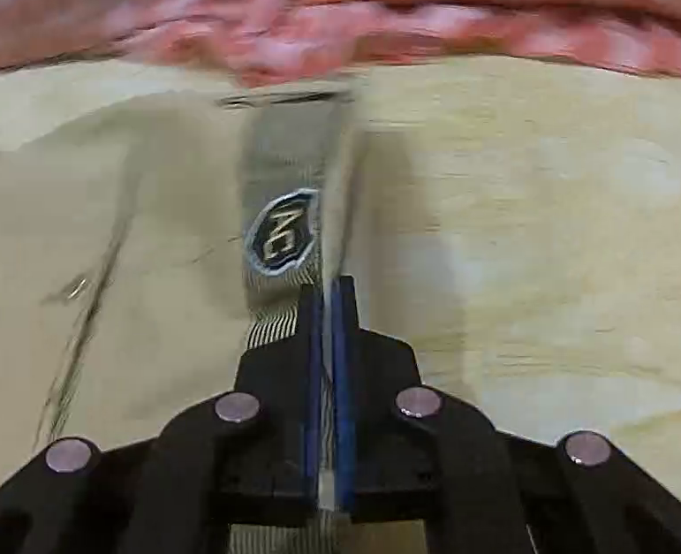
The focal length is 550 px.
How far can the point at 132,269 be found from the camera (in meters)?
0.173

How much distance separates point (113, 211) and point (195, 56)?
15.4cm

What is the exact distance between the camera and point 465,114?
231 mm

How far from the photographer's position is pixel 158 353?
0.155 metres

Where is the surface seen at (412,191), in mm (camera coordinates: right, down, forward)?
(29, -34, 215)

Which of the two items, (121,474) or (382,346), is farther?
(382,346)

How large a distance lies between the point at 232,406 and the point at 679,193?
186 mm

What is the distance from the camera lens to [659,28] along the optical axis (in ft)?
0.717

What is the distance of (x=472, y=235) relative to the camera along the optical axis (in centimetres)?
19.8

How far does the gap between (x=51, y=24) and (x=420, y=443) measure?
15.24 inches

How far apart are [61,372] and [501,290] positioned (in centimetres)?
14.9

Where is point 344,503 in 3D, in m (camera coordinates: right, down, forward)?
(0.001, 0.030, 0.068)

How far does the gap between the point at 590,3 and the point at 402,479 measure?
25.1 cm

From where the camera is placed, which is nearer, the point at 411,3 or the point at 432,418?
the point at 432,418

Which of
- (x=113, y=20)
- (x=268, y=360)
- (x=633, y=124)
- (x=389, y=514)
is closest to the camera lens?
(x=389, y=514)

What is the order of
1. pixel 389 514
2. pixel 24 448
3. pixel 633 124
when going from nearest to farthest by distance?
pixel 389 514
pixel 24 448
pixel 633 124

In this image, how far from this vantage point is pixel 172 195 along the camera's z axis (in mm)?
180

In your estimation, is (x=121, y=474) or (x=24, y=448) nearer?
(x=121, y=474)

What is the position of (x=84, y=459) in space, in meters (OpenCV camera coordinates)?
(-0.034, 0.026, 0.066)

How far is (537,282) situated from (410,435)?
0.122 m

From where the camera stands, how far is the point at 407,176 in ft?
0.724

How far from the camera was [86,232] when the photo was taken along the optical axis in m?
0.187

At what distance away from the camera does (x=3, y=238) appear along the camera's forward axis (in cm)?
19.9
